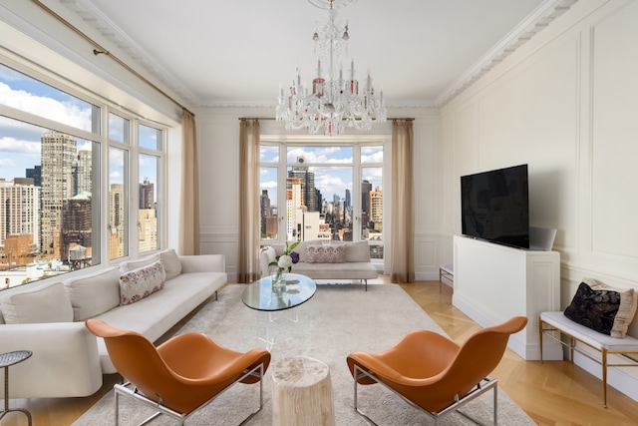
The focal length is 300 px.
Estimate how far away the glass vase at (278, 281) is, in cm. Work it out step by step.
Edges: (280, 269), (277, 292)
True size: about 24.9 cm
Apparent size = sqrt((280 - 277)^2 + (292 - 269)^2) = 23 px
Depth = focal length * true size / apparent size = 300 * 24.9 / 23 = 324.8 cm
